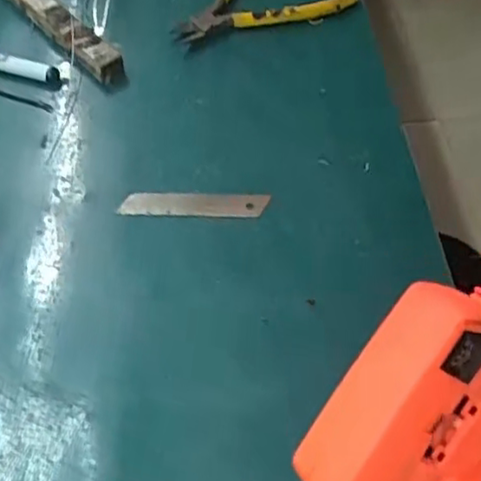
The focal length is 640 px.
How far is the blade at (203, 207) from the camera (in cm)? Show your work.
Opposite edges: (121, 203), (266, 206)
Real size ~ 9.5 cm
Size in the image = sqrt((266 - 121)**2 + (206 - 203)**2) = 145 px
Distance from the camera = focal length * real size / size in the image = 640 * 9.5 / 145 = 41.9 cm
